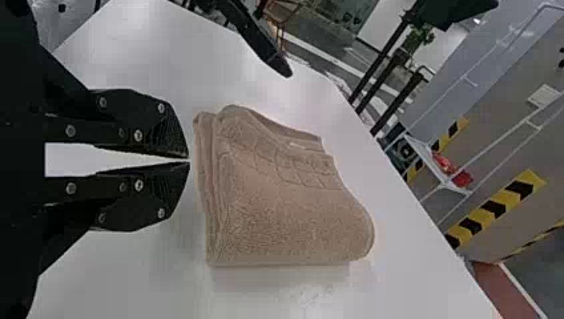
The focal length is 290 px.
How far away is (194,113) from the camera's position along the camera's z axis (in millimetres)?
406

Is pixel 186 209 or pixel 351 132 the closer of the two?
pixel 186 209

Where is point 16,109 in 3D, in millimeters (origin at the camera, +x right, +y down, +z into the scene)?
(-93, -17, 99)

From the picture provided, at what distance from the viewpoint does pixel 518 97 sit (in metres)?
1.887

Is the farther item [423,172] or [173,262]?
[423,172]

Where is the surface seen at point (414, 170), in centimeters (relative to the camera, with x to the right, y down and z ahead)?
(108.1, 10.6, 243.3)

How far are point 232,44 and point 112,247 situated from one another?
1.937 feet

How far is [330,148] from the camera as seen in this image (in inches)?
21.02

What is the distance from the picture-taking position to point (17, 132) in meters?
0.099

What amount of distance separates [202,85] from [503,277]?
291.8 cm

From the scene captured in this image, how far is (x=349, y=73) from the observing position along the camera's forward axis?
5482mm

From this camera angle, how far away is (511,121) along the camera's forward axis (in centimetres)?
188.7

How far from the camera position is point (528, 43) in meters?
1.932

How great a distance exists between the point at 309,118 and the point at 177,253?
0.416m

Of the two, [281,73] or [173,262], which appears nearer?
[173,262]

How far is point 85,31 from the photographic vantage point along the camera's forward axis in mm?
419

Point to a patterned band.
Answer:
(278, 160)

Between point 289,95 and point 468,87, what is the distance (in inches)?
83.33
